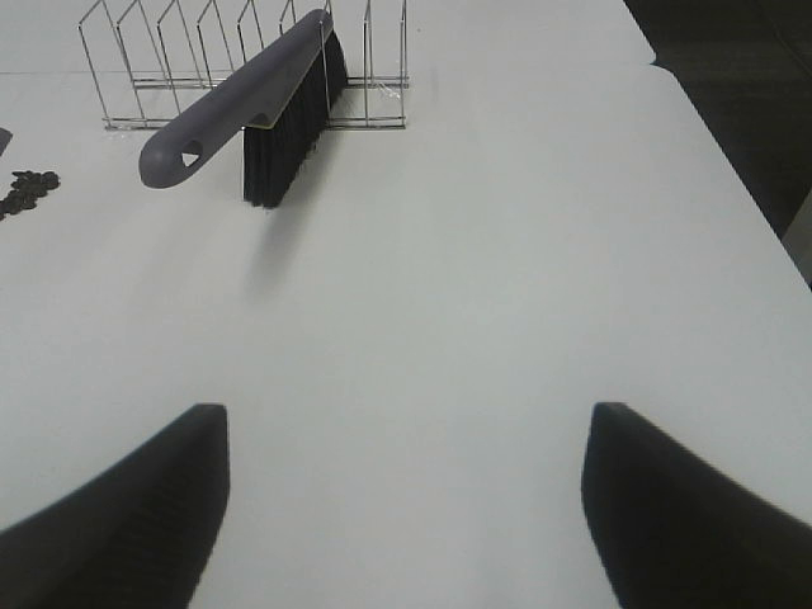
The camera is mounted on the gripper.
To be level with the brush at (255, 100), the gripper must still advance 0.384 m.
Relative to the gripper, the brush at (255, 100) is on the left.
